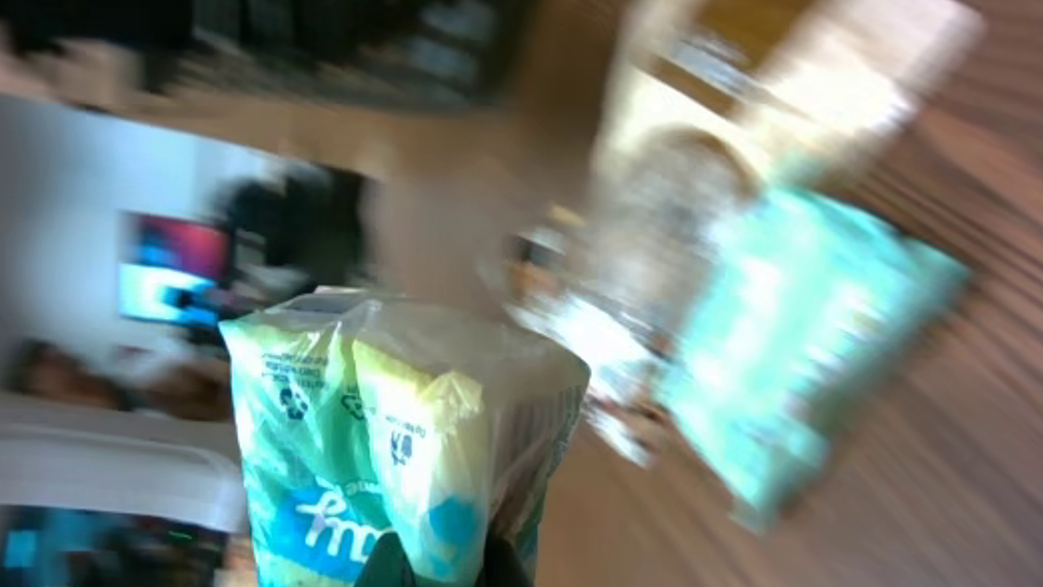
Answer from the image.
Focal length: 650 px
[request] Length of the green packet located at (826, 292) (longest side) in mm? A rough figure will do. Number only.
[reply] 107
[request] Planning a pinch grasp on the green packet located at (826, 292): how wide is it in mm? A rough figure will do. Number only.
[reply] 67
